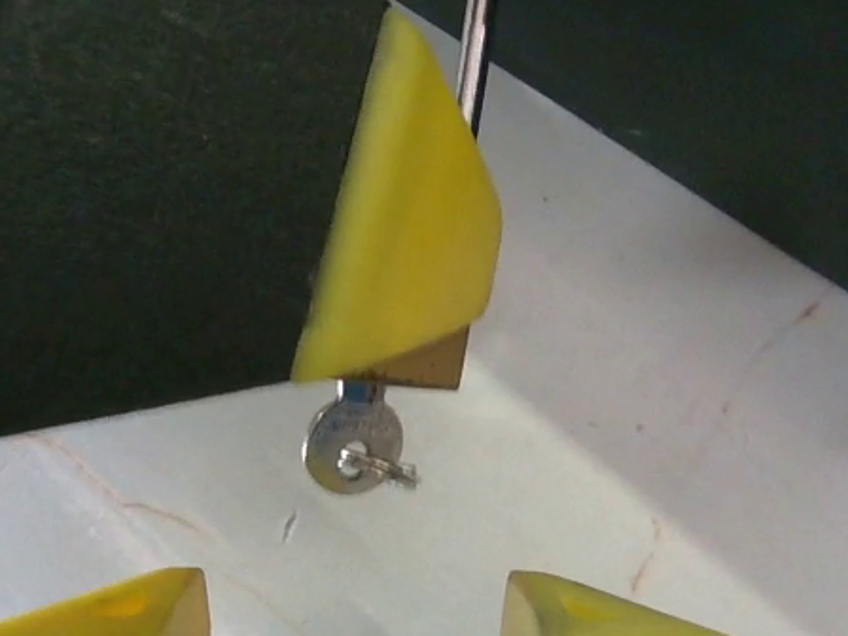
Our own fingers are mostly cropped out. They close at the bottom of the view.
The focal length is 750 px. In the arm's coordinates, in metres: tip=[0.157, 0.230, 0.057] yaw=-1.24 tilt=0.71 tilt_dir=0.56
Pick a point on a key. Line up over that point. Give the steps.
Key: pixel (353, 443)
Where the gripper would land: (402, 574)
Offset right in the image ≈ -0.001 m
Offset up in the image ≈ 0.021 m
Image right, in the arm's axes = (cos(yaw), sin(yaw)) = (cos(-1.24), sin(-1.24)) = (0.325, -0.946)
Image up, in the arm's axes = (-sin(yaw), cos(yaw)) = (0.946, 0.325)
Move = offset right × image right + offset up × image up = -0.001 × (0.325, -0.946) + 0.021 × (0.946, 0.325) = (0.020, 0.008) m
Target = tip + move = (0.157, 0.230) + (0.020, 0.008) = (0.177, 0.238) m
Length of the move = √(0.020² + 0.008²) = 0.022 m
Already lined up (within 0.02 m)? 0.022 ≥ 0.02, so no
